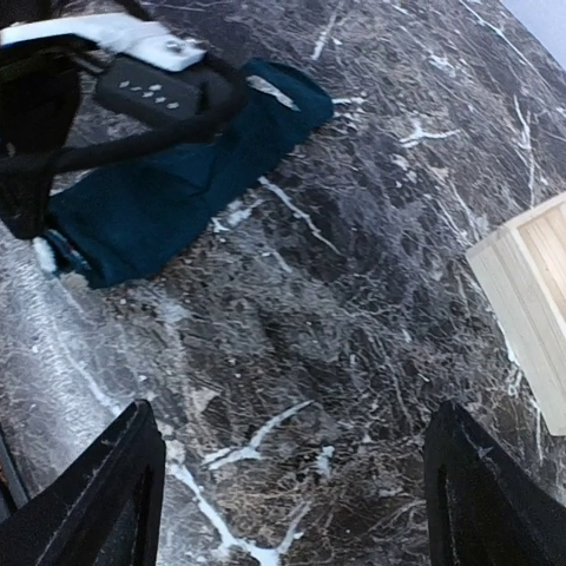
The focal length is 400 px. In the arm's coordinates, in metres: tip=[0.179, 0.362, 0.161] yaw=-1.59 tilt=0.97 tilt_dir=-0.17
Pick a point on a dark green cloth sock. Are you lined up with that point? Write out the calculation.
Dark green cloth sock: pixel (120, 223)
Going straight down, the gripper lands at: (239, 425)
Gap right in the picture ≈ -0.080 m
Gap up in the picture ≈ 0.113 m
Picture right, in the arm's axes = (cos(yaw), sin(yaw)) = (cos(-1.59), sin(-1.59)) = (-0.019, -1.000)
Picture up, in the arm's axes = (-sin(yaw), cos(yaw)) = (1.000, -0.019)
Move = gap right * picture right + gap up * picture up = -0.080 * (-0.019, -1.000) + 0.113 * (1.000, -0.019) = (0.115, 0.078) m
Target = tip + move = (0.179, 0.362) + (0.115, 0.078) = (0.294, 0.440) m
Length of the move = sqrt(0.115^2 + 0.078^2) = 0.139 m
Lined up (within 0.02 m)? 0.139 >= 0.02, so no
